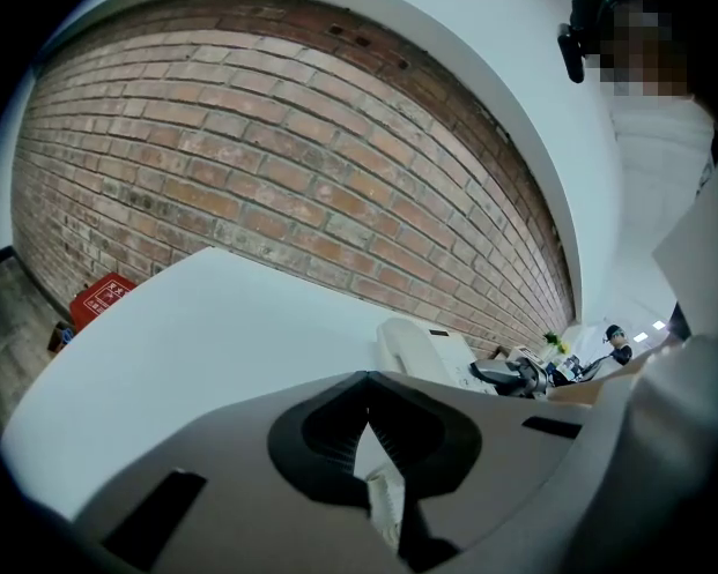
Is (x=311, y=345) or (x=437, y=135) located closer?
(x=311, y=345)

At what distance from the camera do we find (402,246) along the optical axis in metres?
0.45

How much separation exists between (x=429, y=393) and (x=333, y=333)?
251mm

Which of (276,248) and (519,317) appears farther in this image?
(519,317)

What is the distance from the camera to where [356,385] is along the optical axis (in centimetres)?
9.2

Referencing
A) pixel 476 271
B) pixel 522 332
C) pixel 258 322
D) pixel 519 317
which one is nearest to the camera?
pixel 258 322

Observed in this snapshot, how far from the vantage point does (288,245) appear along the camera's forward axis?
0.39 m

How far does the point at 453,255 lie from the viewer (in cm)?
49.6

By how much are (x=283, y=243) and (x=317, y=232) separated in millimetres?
81

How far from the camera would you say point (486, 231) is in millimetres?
484

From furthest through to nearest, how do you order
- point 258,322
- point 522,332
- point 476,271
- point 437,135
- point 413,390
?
point 522,332
point 476,271
point 437,135
point 258,322
point 413,390

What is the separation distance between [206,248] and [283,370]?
0.34 m

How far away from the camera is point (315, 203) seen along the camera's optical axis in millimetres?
360

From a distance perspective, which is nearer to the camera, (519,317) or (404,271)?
(404,271)

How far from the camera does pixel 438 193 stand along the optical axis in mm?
403

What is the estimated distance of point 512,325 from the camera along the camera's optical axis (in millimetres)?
785

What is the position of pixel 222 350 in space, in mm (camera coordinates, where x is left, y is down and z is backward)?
(167, 77, -175)

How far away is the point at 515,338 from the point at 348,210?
1255 mm

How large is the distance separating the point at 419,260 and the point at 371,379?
1.421 ft

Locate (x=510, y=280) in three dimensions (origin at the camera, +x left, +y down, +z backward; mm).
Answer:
(-658, -31, -614)

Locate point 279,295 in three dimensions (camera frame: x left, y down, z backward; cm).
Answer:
(15.7, 1.6, -32.7)

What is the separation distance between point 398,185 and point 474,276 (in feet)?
1.38

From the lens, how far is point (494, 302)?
644 mm
